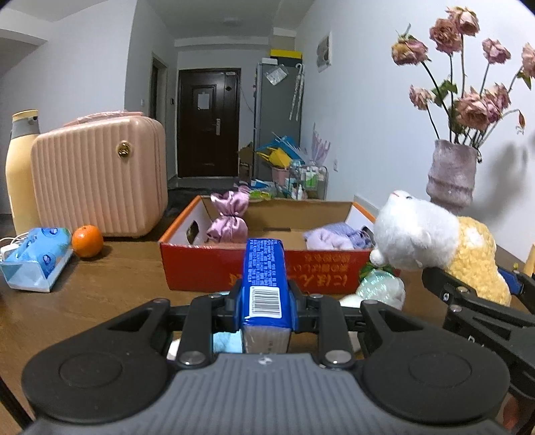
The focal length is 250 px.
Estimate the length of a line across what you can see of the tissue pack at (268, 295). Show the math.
Physical size ≈ 2.5 cm
Edges: (241, 295), (289, 295)
Size in the image = 289 - 241 = 48 px
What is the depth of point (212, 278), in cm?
30.7
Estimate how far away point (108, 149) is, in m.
0.368
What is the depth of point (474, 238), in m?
0.137
